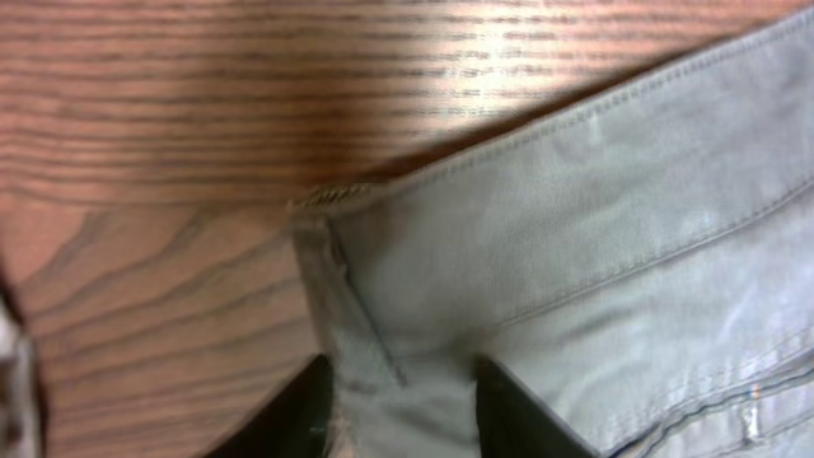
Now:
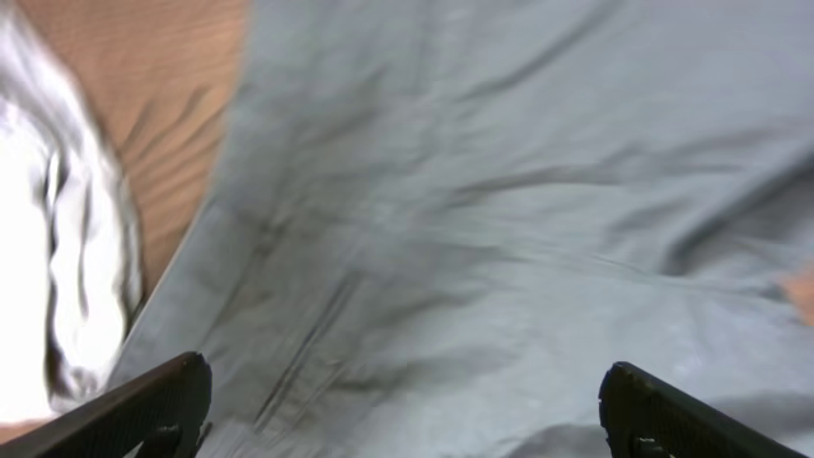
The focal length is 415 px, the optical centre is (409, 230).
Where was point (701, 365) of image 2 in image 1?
out of view
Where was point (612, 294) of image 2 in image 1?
out of view
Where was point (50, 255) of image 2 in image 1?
out of view
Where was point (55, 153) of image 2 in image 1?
out of view
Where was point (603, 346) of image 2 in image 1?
out of view
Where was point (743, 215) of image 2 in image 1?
out of view
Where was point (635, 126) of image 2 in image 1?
out of view
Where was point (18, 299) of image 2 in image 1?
out of view
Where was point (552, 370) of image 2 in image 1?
out of view
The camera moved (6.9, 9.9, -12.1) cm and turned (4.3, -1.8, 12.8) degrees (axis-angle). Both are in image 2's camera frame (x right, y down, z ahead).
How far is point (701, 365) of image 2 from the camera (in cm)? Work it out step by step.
Same point in image 1: out of view, so can't triangulate
Estimated depth ≈ 30.6 cm
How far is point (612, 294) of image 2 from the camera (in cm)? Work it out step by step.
Same point in image 1: out of view, so can't triangulate
Estimated depth ≈ 28.9 cm
